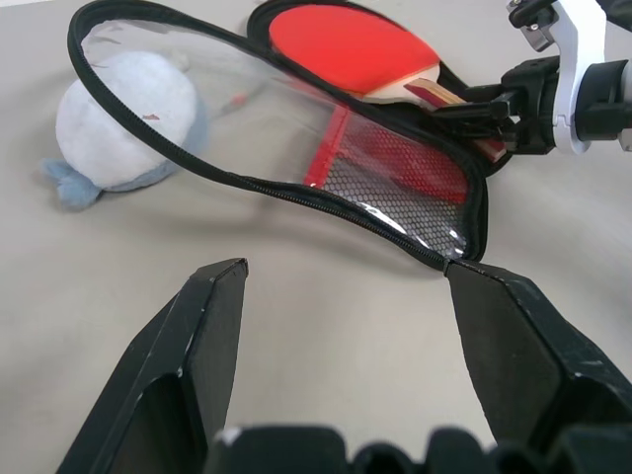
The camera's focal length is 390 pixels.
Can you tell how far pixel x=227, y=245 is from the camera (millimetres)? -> roughly 215 mm
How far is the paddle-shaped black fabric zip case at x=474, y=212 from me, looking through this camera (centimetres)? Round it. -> roughly 25 cm
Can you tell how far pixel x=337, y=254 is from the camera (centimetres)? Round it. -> roughly 23 cm
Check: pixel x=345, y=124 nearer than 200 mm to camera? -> no
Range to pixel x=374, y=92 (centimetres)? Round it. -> roughly 32 cm
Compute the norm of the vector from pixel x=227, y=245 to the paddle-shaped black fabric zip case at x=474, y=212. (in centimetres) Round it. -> roughly 15 cm
